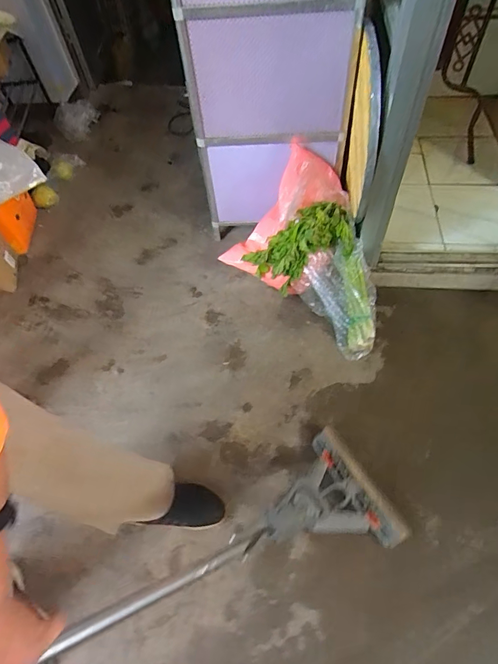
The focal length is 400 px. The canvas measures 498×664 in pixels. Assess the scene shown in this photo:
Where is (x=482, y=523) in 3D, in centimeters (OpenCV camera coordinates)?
(53.1, 43.7, 92.3)

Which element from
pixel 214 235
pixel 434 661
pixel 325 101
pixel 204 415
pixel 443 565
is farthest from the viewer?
pixel 214 235

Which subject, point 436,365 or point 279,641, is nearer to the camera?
point 279,641

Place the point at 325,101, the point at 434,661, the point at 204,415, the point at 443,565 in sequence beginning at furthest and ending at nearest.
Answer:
the point at 325,101
the point at 204,415
the point at 443,565
the point at 434,661

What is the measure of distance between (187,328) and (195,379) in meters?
0.18

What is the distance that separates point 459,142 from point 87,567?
188.5 centimetres

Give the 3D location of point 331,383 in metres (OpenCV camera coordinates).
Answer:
(0.231, 0.144, 1.138)

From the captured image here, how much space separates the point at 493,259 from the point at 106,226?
133.7cm

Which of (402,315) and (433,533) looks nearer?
(433,533)

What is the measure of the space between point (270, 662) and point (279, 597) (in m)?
0.11

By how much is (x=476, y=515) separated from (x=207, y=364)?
76.5 centimetres

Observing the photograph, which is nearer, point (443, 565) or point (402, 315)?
point (443, 565)

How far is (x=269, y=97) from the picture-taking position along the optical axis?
1222 millimetres

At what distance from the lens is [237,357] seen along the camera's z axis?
3.912 ft

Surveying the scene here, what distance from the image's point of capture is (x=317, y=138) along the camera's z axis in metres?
1.17

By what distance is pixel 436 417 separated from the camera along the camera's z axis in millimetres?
1083

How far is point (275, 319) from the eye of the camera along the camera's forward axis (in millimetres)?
1287

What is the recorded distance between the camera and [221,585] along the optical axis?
871 millimetres

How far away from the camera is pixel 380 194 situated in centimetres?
103.9

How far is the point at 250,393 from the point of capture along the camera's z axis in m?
1.12

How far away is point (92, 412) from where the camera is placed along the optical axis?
1.11m

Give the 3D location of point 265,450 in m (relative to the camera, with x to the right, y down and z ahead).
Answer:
(0.042, 0.302, 1.035)

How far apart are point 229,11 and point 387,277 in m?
0.81
